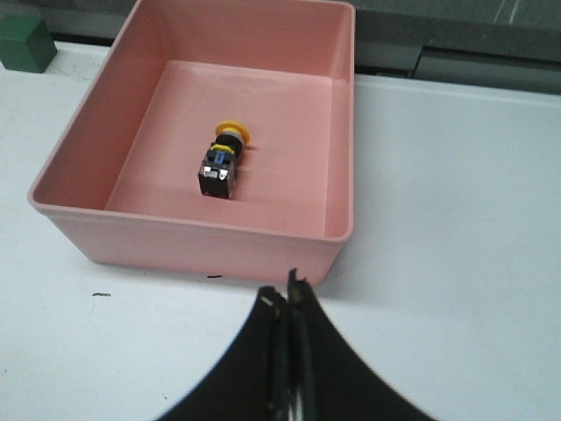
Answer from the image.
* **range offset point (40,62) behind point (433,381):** 7.0 inches
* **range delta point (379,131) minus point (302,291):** 16.4 inches
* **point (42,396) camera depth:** 13.3 inches
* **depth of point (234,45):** 21.2 inches
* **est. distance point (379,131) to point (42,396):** 16.8 inches
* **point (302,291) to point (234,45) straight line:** 19.1 inches
